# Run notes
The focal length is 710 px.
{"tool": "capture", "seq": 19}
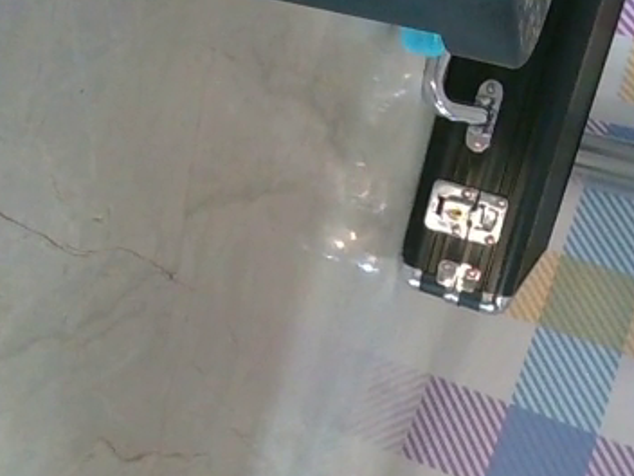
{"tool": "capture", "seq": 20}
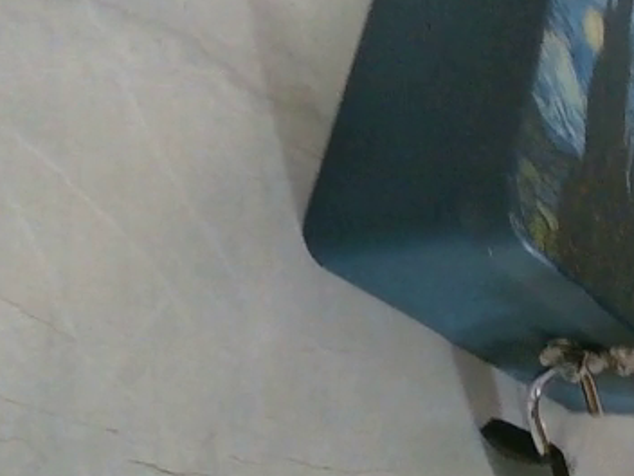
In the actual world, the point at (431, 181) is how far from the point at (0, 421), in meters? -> about 0.110 m
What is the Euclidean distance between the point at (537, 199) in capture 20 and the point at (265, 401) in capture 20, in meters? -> about 0.090 m
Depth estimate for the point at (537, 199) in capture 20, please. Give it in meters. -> about 0.158 m
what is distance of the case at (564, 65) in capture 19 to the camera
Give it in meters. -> about 0.347 m
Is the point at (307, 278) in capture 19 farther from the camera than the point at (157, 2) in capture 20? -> yep
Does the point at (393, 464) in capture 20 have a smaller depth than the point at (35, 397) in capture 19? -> nope
